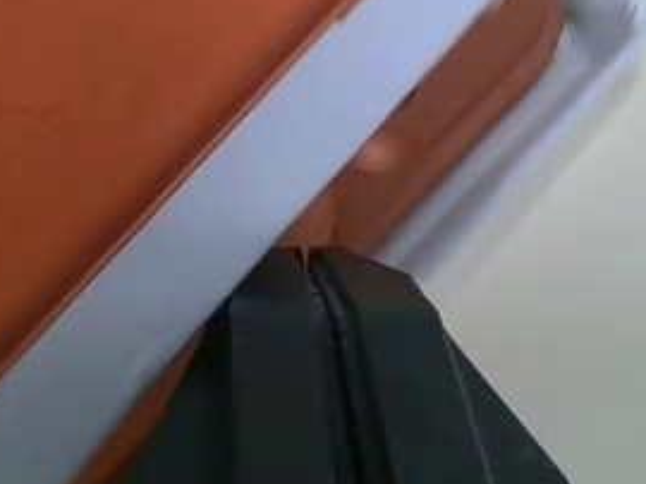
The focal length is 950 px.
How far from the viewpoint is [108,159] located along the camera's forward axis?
8.9 cm

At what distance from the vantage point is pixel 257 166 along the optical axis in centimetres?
8.4

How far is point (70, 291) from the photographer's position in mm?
82

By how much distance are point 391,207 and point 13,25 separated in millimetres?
45

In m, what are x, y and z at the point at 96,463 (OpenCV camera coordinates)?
(-0.019, 0.019, 0.080)

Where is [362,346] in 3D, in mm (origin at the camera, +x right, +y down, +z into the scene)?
(3, 8, 74)

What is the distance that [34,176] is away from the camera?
0.087m

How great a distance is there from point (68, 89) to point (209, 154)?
1.7 centimetres

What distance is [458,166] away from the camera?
112 millimetres

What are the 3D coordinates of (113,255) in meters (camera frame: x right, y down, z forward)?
(-0.018, 0.001, 0.081)

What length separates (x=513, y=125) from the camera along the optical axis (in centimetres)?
11.7

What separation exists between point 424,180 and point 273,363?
1.72 inches

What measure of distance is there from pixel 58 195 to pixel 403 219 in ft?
0.131

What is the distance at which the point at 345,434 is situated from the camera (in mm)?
70

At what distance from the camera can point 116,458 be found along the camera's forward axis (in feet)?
0.268

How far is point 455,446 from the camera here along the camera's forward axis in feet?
0.222

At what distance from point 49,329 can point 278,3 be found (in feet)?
0.135
